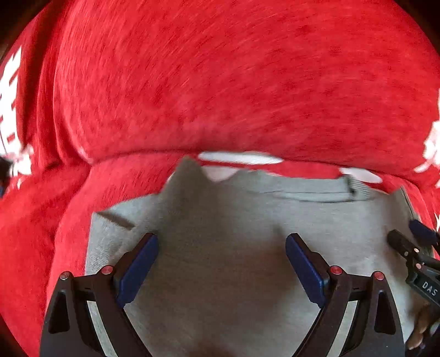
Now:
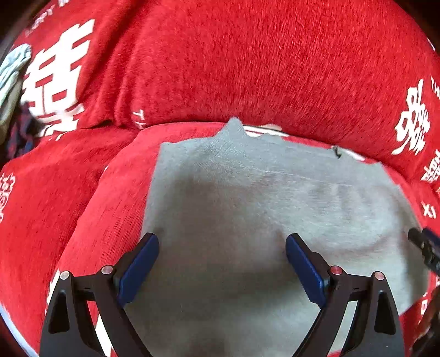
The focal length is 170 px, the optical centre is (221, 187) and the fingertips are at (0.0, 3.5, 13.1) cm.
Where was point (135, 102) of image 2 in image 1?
[72, 139]
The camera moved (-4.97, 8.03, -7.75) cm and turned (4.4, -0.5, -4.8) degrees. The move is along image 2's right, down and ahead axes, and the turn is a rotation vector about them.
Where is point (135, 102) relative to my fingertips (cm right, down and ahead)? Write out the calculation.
In image 1: (72, 139)
Lens distortion: too large to triangulate
Estimated depth ≈ 24.7 cm
Right of the camera ≈ -15.2 cm
Down from the camera ≈ -15.2 cm
From the fingertips = (right, down, depth) - fingertips = (-15.2, -15.2, 24.7) - (0.0, 3.5, 13.1) = (-15.2, -18.7, 11.6) cm
Between the fingers? no
